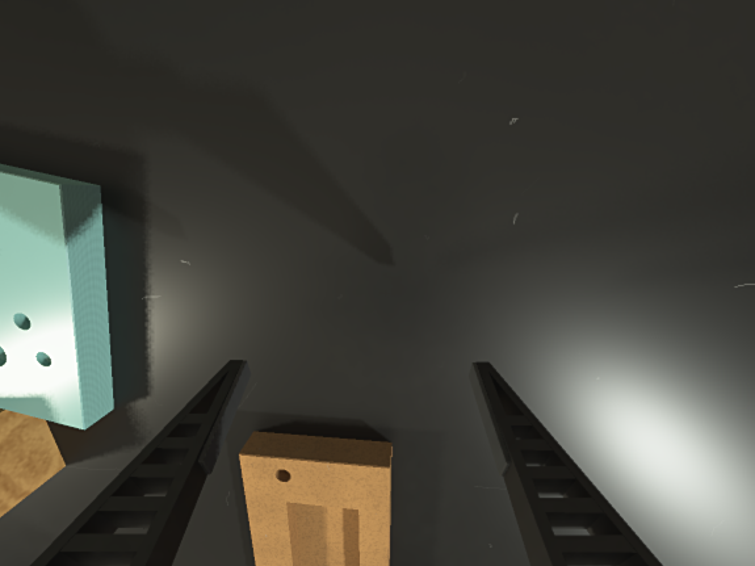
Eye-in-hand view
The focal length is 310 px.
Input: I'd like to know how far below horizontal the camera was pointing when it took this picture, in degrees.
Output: 74
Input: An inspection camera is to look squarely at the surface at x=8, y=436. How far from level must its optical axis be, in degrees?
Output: 0
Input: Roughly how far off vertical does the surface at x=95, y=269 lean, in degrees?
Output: 0
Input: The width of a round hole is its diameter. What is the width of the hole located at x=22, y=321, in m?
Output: 0.01
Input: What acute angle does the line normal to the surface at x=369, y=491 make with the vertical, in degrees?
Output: 0
